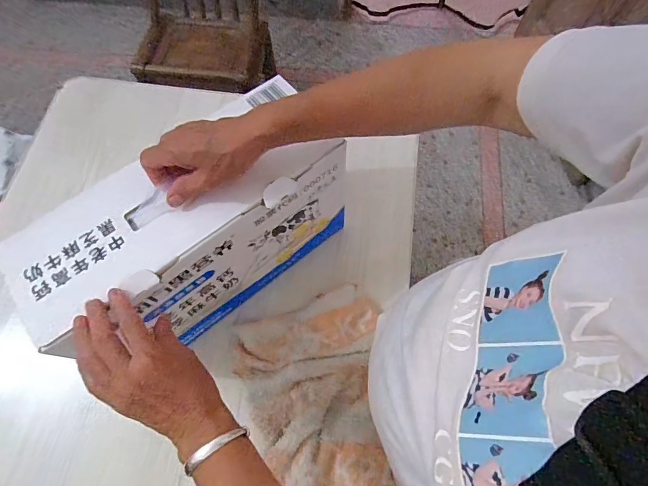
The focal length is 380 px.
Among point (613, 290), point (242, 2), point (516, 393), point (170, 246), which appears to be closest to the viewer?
point (613, 290)

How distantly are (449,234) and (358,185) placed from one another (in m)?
0.770

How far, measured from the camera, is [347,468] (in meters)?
0.451

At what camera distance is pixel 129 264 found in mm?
360

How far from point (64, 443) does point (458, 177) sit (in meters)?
1.298

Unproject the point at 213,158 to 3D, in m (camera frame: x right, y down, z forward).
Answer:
(-0.098, -0.075, 0.336)

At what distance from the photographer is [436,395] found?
0.261 meters

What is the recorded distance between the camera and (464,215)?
135.9 centimetres

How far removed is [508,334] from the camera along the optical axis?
0.757ft

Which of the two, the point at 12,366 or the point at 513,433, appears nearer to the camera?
the point at 513,433

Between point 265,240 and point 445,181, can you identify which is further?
point 445,181

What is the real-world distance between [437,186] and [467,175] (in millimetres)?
112

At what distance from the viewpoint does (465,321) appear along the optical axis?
0.884 ft

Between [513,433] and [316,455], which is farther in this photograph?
[316,455]

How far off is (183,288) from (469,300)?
292 millimetres

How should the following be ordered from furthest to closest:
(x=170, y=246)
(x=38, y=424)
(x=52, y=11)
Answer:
(x=52, y=11) → (x=38, y=424) → (x=170, y=246)

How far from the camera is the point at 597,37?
0.251m

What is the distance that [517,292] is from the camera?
23.4 cm

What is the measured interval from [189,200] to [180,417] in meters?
0.195

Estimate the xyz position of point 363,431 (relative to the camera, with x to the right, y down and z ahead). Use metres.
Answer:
(0.048, 0.233, 0.463)

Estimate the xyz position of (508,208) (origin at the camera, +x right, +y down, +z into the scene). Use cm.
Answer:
(65.7, -12.1, 133.2)

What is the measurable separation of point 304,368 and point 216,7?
125.6cm

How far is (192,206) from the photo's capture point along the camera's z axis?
0.377 meters
